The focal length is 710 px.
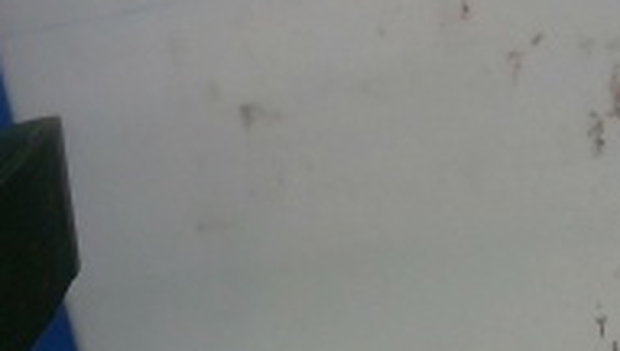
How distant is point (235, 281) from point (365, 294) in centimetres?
4.5

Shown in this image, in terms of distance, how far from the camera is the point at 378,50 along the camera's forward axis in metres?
0.23

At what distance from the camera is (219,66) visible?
233mm

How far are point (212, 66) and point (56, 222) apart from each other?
145 mm

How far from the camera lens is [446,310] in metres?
0.25

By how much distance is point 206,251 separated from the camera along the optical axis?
0.25 metres

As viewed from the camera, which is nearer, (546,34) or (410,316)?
(546,34)

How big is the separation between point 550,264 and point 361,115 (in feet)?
0.28

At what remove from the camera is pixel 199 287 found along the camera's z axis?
252mm

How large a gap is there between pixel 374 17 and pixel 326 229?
7.4cm

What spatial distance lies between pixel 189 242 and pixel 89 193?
38mm

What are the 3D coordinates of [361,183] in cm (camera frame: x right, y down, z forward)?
(1.8, 0.2, 24.1)

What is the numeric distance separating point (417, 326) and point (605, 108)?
99 mm

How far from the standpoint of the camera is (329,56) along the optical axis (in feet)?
0.76

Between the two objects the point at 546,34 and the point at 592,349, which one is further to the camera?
the point at 592,349

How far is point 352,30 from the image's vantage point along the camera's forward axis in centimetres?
22.9

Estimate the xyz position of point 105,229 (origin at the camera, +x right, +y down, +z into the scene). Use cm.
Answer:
(-7.1, 1.8, 24.7)

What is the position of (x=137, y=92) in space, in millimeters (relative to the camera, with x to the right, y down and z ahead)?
(-58, -28, 235)

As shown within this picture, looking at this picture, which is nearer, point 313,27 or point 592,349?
point 313,27

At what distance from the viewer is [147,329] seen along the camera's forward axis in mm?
256

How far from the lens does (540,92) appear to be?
23.2cm
